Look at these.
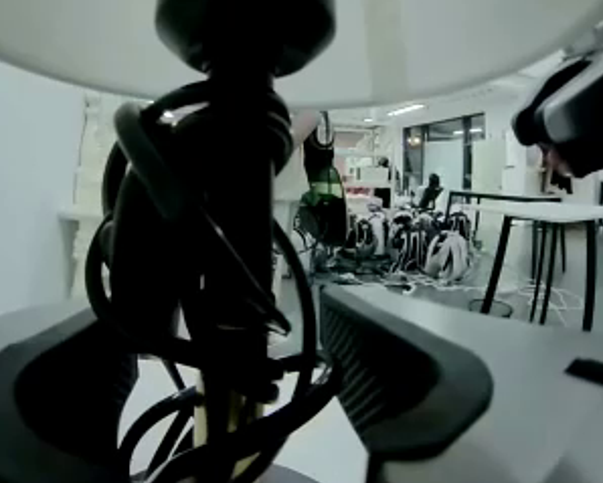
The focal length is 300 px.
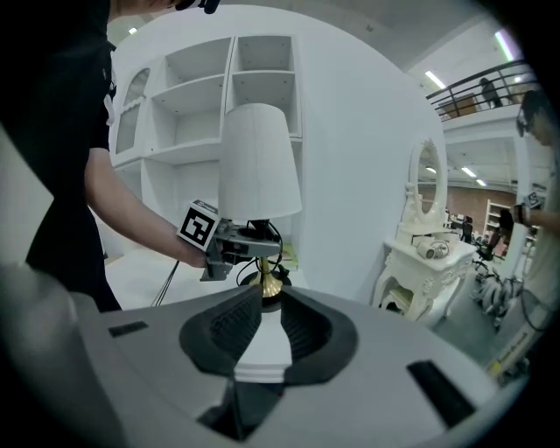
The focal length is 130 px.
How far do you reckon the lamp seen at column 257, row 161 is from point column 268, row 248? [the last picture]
150 mm
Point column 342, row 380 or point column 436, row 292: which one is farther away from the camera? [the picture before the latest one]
point column 436, row 292
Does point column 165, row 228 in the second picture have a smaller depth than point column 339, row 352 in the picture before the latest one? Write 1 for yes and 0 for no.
0
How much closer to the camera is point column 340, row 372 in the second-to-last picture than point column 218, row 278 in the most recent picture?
142 mm
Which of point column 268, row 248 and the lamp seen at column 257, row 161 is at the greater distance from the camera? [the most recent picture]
point column 268, row 248
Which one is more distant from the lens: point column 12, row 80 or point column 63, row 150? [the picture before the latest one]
point column 63, row 150
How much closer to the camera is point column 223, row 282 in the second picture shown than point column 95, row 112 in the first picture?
486 mm
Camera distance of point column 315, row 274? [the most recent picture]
837 mm
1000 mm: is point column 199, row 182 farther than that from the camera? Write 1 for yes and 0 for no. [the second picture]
0
